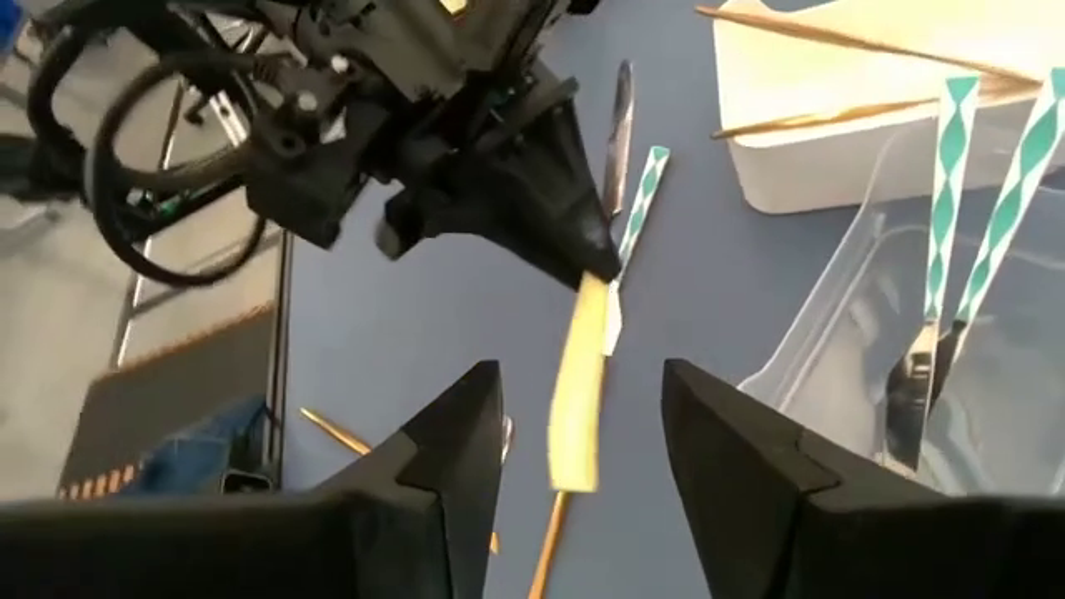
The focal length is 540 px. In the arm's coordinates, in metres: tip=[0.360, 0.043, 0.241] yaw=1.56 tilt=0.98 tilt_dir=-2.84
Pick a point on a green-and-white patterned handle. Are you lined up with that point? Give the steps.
Green-and-white patterned handle: pixel (959, 99)
Where the gripper would land if it went straight down: (734, 542)
Offset right in the picture: about 0.150 m
Offset up in the picture: about 0.176 m
Picture right, in the arm's axes = (cos(yaw), sin(yaw)) = (cos(1.56), sin(1.56)) = (0.011, 1.000)
Picture up, in the arm's axes = (-sin(yaw), cos(yaw)) = (-1.000, 0.011)
Move = offset right * picture right + offset up * picture up = 0.150 * (0.011, 1.000) + 0.176 * (-1.000, 0.011) = (-0.174, 0.152) m
Goal = tip + move = (0.360, 0.043) + (-0.174, 0.152) = (0.186, 0.195) m
Distance to move = sqrt((-0.174)^2 + 0.152^2) = 0.231 m
Lined up (within 0.02 m)? 0.231 >= 0.02, so no
